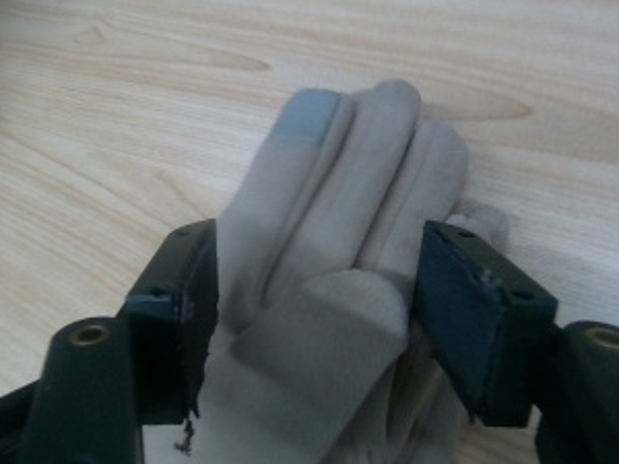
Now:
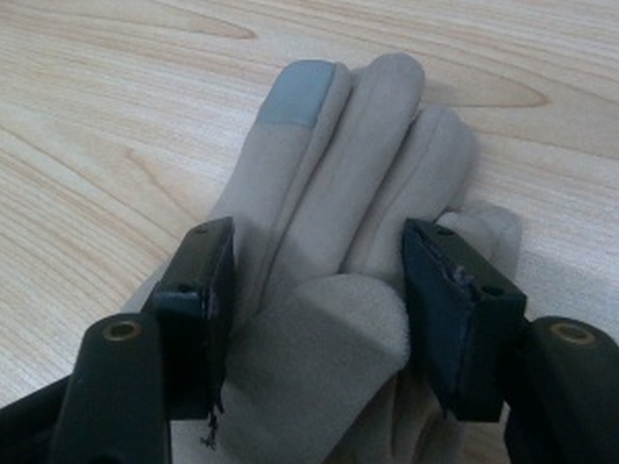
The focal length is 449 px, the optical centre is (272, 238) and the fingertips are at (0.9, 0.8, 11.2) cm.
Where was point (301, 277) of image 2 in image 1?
[314, 273]
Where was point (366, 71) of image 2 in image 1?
[367, 96]
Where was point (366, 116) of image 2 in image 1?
[369, 135]
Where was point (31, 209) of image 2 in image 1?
[76, 227]
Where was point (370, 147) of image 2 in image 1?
[374, 161]
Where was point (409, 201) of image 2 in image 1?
[413, 205]
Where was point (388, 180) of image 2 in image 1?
[393, 188]
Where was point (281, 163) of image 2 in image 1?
[290, 177]
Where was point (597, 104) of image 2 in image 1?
[577, 112]
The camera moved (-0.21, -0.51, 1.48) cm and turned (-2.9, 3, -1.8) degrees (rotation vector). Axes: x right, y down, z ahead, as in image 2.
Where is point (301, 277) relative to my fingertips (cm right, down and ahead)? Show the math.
Same point in image 1: (314, 273)
Lens distortion: small
Without the rotation = (314, 273) rotated by (2.9, -3, 1.8) degrees = (290, 251)
Parallax in y = 251 - 277 = -26 px
Pixels from centre = 251 - 238 = 13 px
Depth = (focal length * move down - pixels from centre * move ahead) / parallax = (449 * (-0.51) - 13 * 1.48) / (-26) = (-228.99 - 19.24) / (-26) = -248.23 / (-26) = 9.5 cm
Right of the camera = (x - centre x) * depth / focal length = (301 - 272) * 9.5 / 449 = 0.6 cm
Down from the camera = (y - centre y) * depth / focal length = (277 - 238) * 9.5 / 449 = 0.8 cm
Offset = (right, down, depth) - fingertips = (0.6, 0.8, 9.5) - (0.9, 0.8, 11.2) = (-0.3, 0.0, -1.7) cm
Is that point where the fingertips would close? yes
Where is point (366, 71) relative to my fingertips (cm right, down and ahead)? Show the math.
Same point in image 1: (367, 96)
Lens distortion: small
Without the rotation = (367, 96) rotated by (2.9, -3, 1.8) degrees = (349, 75)
Parallax in x = 349 - 366 = -17 px
Pixels from centre = 349 - 272 = 77 px
Depth = (focal length * move right - pixels from centre * move ahead) / parallax = (449 * (-0.21) - 77 * 1.48) / (-17) = (-94.29 - 113.96) / (-17) = -208.25 / (-17) = 12.2 cm
Right of the camera = (x - centre x) * depth / focal length = (366 - 272) * 12.2 / 449 = 2.6 cm
Down from the camera = (y - centre y) * depth / focal length = (71 - 238) * 12.2 / 449 = -4.5 cm
Offset = (right, down, depth) - fingertips = (2.6, -4.5, 12.2) - (0.9, 0.8, 11.2) = (1.7, -5.3, 1.0) cm
Is that point where the fingertips would close? no
